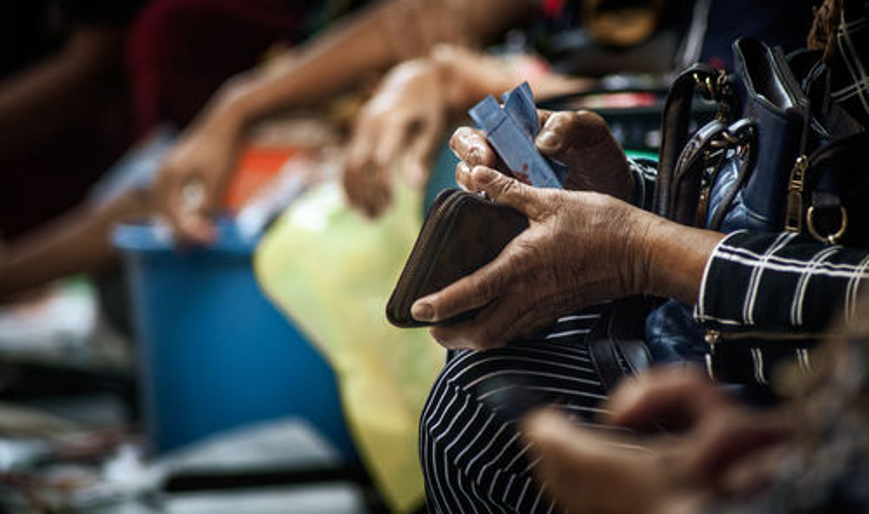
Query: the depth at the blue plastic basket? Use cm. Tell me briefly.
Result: Depth: 182 centimetres.
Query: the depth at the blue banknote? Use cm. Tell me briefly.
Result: Depth: 75 centimetres.
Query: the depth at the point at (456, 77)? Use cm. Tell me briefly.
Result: Depth: 130 centimetres.
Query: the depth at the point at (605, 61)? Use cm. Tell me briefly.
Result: Depth: 147 centimetres.
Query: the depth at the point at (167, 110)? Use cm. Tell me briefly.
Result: Depth: 258 centimetres.
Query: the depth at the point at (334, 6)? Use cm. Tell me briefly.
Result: Depth: 223 centimetres.
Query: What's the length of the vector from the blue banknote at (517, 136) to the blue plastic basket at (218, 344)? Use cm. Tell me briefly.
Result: ~115 centimetres
